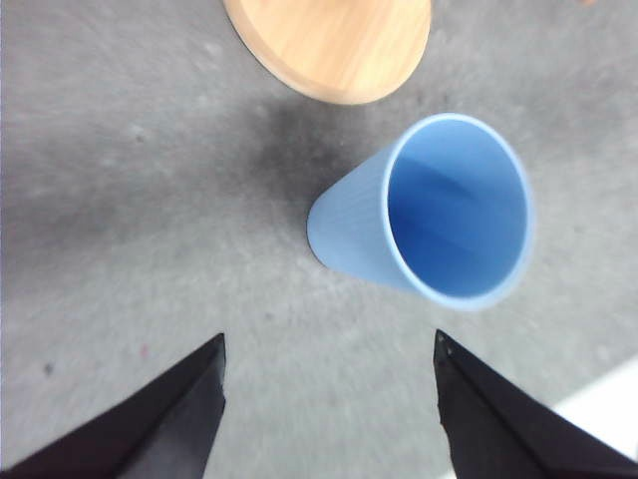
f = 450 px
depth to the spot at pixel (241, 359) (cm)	26
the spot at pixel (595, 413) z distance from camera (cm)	38
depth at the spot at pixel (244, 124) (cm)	27
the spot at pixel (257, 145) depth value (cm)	27
